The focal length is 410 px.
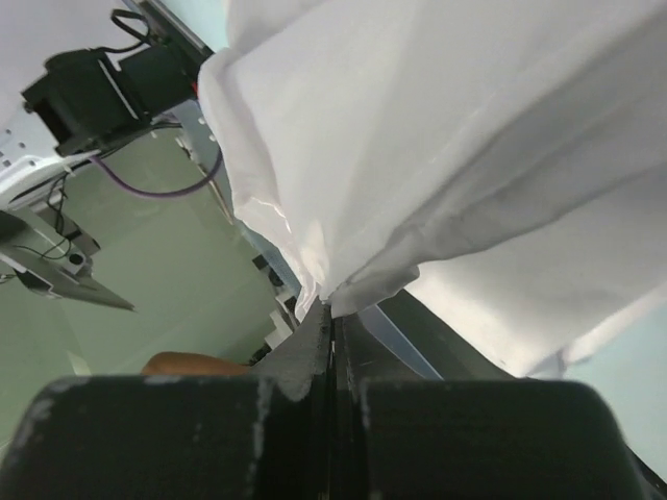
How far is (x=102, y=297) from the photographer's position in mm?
954

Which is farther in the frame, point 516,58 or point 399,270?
point 399,270

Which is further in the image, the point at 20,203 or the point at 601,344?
the point at 20,203

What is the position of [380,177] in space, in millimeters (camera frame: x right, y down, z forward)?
(10, -18, 95)

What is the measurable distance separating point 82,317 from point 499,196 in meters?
1.86

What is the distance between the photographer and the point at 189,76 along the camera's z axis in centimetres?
42.9

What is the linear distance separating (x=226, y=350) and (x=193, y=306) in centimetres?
29.8

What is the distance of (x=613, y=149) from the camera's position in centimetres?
8.1

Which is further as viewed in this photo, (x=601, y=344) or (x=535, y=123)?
(x=601, y=344)

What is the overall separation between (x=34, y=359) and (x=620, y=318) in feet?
6.53

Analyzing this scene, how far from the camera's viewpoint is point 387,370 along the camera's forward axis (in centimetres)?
7.9

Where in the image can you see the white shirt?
(438, 136)

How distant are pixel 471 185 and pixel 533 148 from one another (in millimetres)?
14

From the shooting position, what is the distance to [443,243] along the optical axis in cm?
9.3

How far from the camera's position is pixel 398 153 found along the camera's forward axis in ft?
0.30

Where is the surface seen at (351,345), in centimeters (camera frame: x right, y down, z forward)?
(0.3, 2.1, 9.3)

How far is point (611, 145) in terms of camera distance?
0.266ft

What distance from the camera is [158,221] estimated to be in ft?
5.41
